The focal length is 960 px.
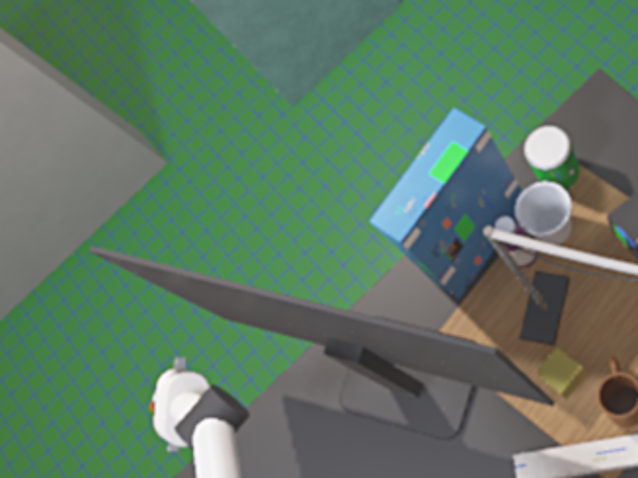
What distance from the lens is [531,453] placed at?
143.4 centimetres

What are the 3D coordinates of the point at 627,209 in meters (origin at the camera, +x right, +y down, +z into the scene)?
(0.483, -0.048, 1.464)

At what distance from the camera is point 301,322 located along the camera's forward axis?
4.330 feet

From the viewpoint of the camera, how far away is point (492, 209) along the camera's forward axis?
59.90 inches

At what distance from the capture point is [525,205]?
60.69 inches

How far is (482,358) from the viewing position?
3.584 feet

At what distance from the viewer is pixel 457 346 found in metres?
1.069

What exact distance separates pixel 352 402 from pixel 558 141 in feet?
1.808

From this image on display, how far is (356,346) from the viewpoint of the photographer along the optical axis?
134.5 cm

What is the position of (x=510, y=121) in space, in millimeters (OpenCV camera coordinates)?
(545, -339, 2729)

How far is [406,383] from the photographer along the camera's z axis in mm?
1508
